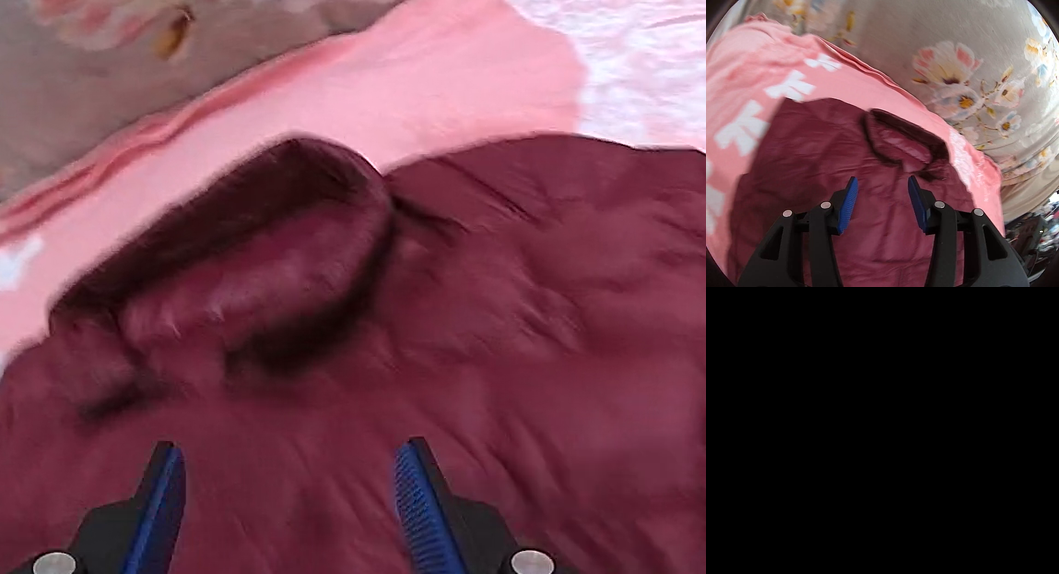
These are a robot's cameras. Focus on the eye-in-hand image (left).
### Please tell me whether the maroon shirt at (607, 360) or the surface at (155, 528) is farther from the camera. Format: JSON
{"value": "maroon shirt at (607, 360)"}

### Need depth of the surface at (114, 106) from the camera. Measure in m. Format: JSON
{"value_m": 0.455}

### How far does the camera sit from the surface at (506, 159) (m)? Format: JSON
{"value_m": 0.264}

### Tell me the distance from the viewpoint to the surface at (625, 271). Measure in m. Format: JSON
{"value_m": 0.177}

